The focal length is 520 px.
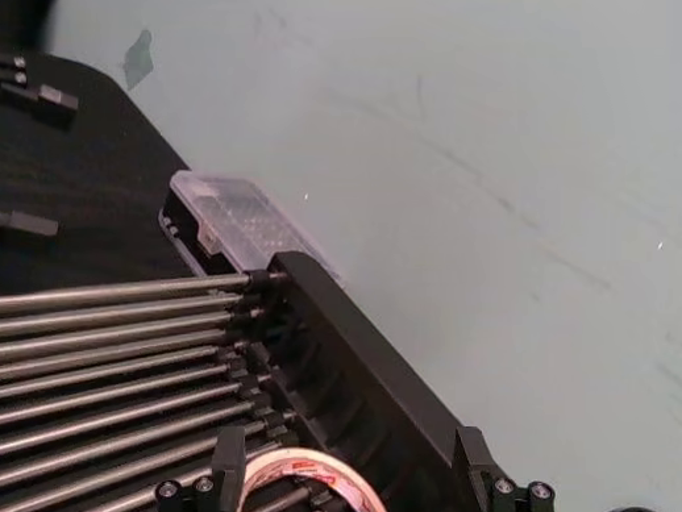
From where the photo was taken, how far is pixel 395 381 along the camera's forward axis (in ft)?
0.926

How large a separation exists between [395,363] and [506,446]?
11.4cm

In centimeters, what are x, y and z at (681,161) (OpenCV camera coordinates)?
(17.7, -4.9, 27.3)

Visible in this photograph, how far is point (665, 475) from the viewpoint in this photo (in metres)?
0.278

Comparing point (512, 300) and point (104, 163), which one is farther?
point (104, 163)

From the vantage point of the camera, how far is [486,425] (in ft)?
1.156

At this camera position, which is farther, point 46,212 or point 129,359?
point 46,212

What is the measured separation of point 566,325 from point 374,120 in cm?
21.0

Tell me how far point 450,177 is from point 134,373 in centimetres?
24.5

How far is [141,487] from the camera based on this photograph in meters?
0.251

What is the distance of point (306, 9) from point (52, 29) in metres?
0.646

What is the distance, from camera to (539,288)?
326 mm

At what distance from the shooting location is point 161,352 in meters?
0.321

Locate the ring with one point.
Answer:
(317,485)

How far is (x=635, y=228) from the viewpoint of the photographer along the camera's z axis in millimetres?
288

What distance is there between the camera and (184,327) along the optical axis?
1.027 ft

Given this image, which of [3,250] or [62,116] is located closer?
[62,116]

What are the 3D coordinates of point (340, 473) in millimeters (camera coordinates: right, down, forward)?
(0, 123, 286)
